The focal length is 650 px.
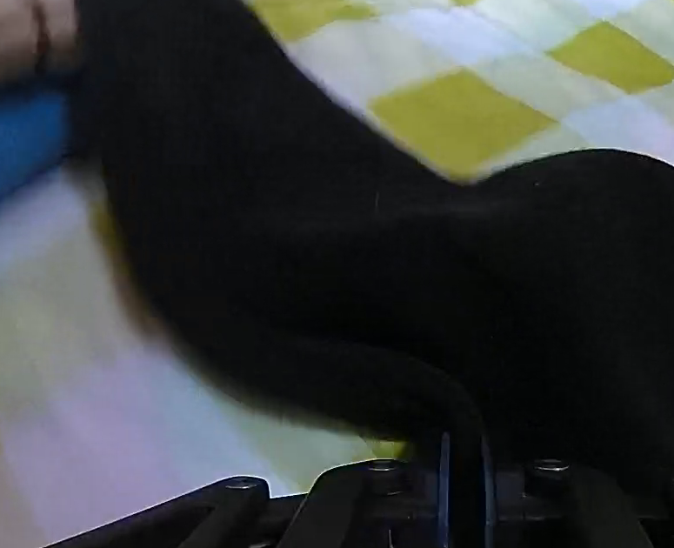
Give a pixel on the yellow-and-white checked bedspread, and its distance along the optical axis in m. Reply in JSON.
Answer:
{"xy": [550, 43], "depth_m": 0.297}

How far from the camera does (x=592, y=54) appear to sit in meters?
0.293

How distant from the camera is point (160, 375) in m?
0.163

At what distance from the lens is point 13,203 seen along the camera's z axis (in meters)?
0.205

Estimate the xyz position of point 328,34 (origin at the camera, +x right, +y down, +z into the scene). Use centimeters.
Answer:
(-0.7, -10.9, 28.4)

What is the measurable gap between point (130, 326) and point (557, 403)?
0.114m

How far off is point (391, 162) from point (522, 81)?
0.130 metres

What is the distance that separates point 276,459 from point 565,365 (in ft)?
0.217

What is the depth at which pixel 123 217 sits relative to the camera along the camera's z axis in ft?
0.560

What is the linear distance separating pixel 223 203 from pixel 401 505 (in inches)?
3.69

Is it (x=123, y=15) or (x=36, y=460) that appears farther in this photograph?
(x=123, y=15)

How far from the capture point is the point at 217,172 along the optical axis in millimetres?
166

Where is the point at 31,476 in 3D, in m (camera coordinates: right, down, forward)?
(-0.078, 0.049, 0.144)

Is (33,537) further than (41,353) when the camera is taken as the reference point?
No

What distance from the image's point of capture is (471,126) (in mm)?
242

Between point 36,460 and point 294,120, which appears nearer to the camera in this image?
point 36,460

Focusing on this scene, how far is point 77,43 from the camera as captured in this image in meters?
0.188

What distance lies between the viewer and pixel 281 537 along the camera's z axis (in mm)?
76

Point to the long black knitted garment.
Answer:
(376, 217)
